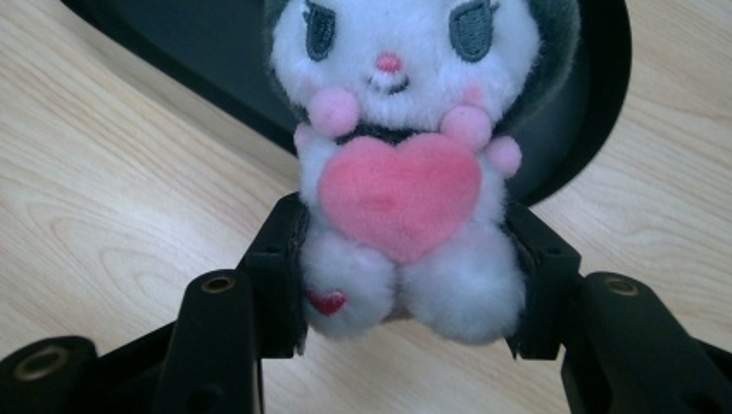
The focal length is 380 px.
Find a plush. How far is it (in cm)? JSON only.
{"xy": [401, 163], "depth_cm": 6.2}
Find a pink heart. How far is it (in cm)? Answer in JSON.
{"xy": [397, 195], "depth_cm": 6.2}
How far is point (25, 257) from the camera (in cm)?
18.7
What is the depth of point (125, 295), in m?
0.185
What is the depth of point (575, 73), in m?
0.187
